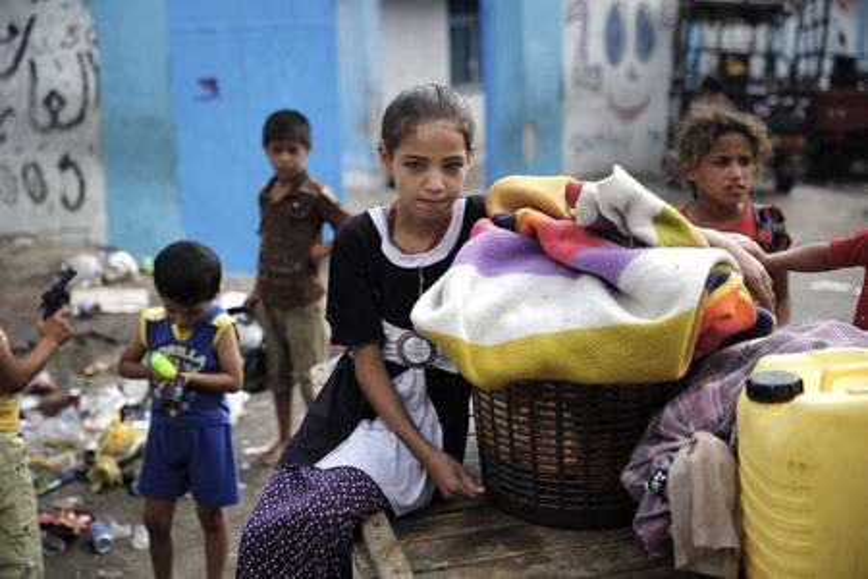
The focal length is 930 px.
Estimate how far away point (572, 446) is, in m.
1.674
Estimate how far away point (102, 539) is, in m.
3.641
